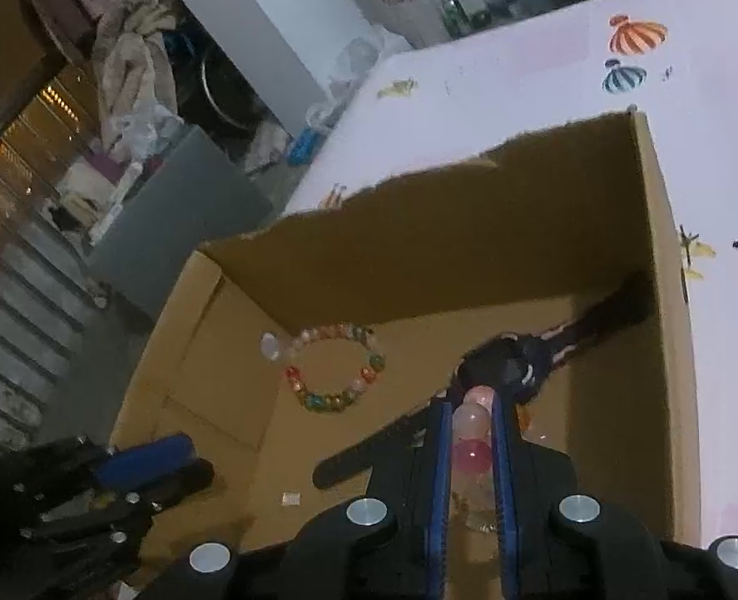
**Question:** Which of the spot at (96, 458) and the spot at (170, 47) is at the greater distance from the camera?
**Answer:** The spot at (170, 47)

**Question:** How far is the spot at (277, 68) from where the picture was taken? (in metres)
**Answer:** 1.68m

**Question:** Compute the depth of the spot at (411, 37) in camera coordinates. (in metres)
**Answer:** 1.78m

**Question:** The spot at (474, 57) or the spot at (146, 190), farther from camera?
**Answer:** The spot at (146, 190)

